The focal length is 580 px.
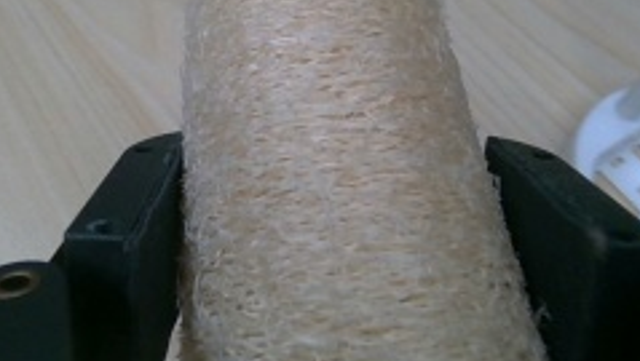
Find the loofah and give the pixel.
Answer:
(341, 215)

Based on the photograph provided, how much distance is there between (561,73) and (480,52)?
28 millimetres

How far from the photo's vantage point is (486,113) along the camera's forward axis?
7.66 inches

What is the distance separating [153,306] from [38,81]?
150 millimetres

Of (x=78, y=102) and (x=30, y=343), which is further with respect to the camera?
(x=78, y=102)

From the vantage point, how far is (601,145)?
174mm

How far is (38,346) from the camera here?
0.183 ft

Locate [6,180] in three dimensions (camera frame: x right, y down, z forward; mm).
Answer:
(-99, 0, 177)

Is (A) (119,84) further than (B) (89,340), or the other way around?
(A) (119,84)

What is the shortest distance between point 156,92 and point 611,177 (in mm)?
148

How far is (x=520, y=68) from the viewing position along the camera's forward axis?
0.668 ft

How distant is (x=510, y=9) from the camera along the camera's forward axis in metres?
0.21

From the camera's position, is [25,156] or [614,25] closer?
[25,156]

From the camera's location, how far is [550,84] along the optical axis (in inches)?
7.91

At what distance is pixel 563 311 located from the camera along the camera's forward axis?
76 mm

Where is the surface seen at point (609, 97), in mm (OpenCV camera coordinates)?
(87, -25, 180)

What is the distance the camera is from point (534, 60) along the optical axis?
8.06 inches
